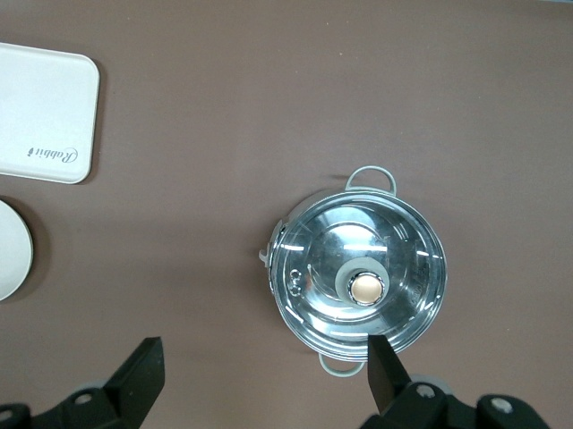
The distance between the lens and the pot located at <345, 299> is 0.45 m.
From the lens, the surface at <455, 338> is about 0.62 m away.
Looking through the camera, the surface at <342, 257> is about 0.56 m away.
